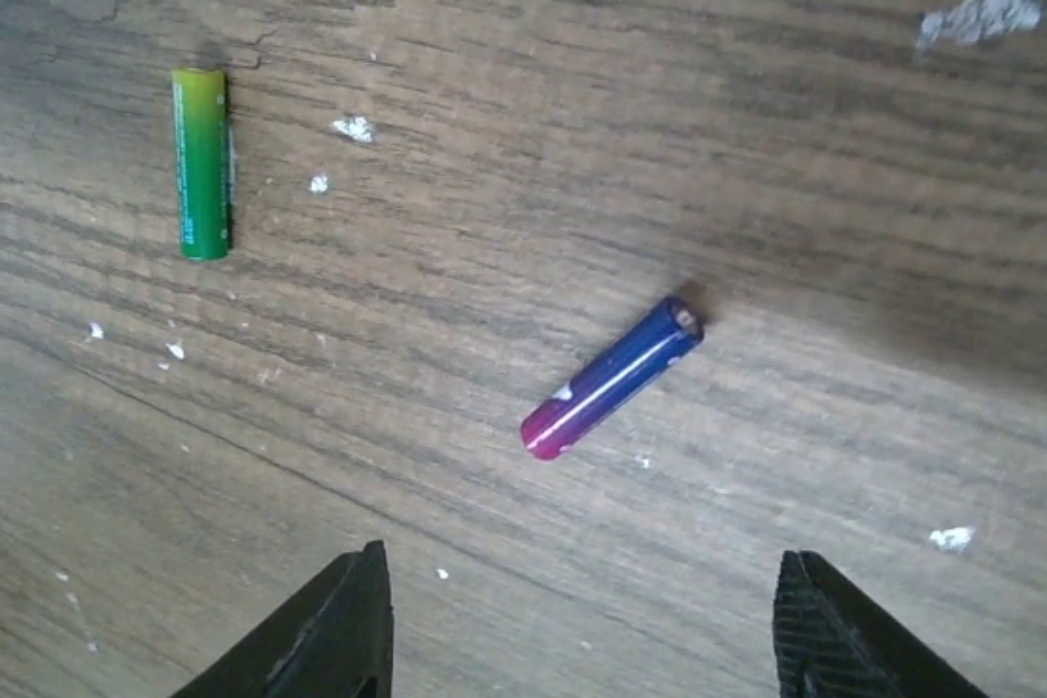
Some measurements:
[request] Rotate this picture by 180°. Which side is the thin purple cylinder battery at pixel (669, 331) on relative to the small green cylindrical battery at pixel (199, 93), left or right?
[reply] left
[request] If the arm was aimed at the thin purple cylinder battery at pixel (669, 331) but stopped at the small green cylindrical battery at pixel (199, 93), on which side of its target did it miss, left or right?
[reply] left
